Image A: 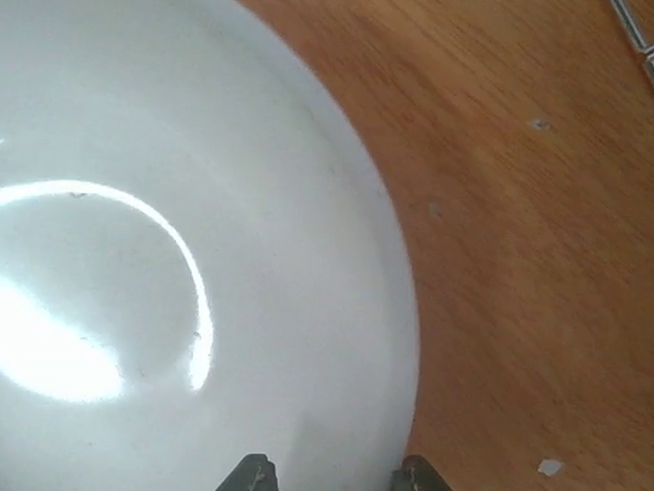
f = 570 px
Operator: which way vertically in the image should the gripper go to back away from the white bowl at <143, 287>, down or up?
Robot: Down
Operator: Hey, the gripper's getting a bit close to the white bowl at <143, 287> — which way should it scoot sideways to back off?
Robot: Right
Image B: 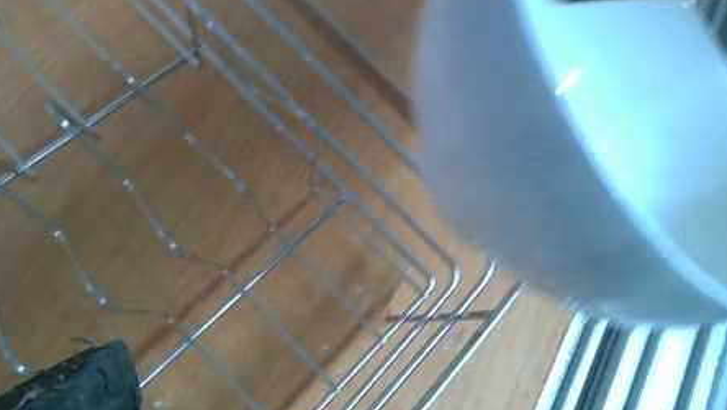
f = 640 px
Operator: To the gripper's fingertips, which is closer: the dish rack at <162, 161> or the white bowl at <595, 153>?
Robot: The white bowl
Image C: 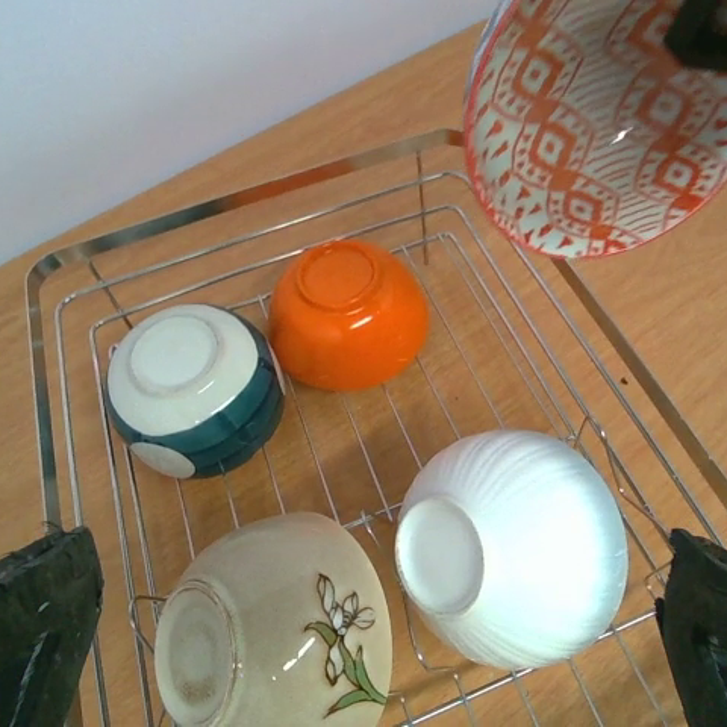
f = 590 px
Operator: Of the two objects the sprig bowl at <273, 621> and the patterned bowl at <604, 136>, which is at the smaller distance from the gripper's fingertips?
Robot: The sprig bowl
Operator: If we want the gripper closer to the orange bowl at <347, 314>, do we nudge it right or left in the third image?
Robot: Left
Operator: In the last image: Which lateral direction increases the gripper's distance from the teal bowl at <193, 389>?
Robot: Right
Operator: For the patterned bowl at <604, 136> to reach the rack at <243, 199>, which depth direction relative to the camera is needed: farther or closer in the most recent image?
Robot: Farther
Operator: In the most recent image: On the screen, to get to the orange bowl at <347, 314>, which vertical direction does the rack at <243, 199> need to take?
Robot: Down
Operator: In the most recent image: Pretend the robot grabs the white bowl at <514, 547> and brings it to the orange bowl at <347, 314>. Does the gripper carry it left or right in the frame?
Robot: Left
